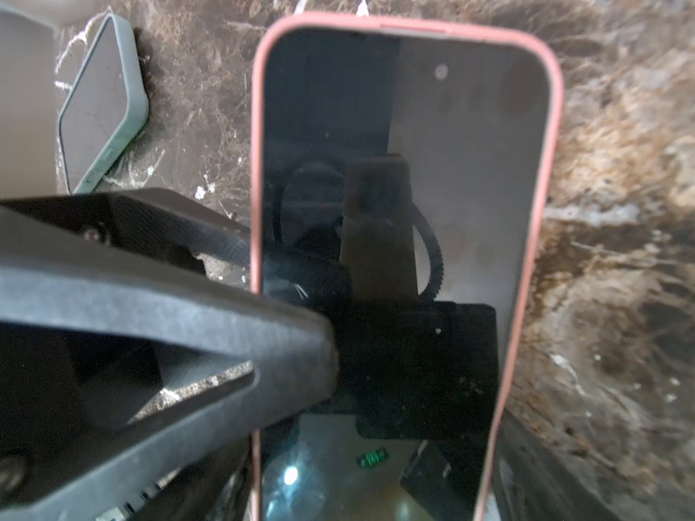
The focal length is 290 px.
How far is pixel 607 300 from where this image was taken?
2.91 inches

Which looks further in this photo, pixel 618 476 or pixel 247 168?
pixel 247 168

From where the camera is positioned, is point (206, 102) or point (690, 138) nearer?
point (690, 138)

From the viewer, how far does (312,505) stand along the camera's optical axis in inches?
3.69

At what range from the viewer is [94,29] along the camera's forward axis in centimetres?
25.5

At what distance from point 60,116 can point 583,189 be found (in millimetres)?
399

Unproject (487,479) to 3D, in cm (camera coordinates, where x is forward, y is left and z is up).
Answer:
(8.7, -4.3, -6.3)

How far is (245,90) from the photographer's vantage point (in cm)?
15.4

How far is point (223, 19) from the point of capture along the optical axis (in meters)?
0.160

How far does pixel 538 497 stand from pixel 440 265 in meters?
0.054

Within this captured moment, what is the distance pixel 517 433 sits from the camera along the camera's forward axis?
7.6 centimetres

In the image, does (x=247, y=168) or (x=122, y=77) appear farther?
(x=122, y=77)

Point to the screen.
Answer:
(451,180)

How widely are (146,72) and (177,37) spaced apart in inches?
1.72

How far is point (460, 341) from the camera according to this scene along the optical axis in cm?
8.2

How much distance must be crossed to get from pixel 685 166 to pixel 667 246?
0.060ft

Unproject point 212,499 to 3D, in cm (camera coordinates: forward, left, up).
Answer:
(7.4, 3.2, -5.4)

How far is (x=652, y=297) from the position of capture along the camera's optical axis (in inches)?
2.70
